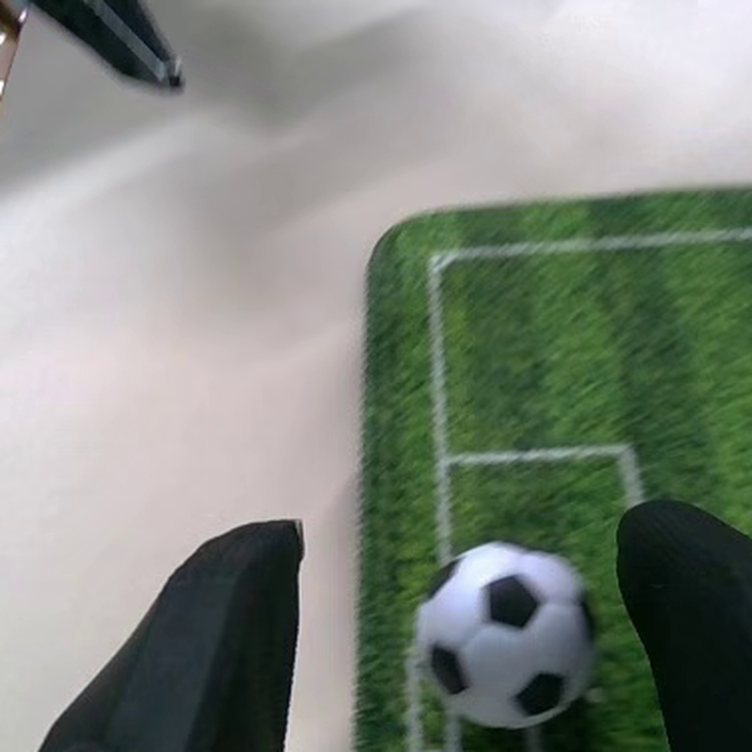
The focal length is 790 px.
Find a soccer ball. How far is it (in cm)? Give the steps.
Position in the image: (503, 617)
Edge pixels: (504, 543), (504, 727)
Apparent size = 727 − 543 = 184 px
Actual size ≈ 2.2 cm
Depth = focal length × actual size / apparent size = 790 × 2.2 / 184 = 9.4 cm
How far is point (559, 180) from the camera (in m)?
0.160
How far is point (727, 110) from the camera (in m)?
0.169
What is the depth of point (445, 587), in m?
0.098
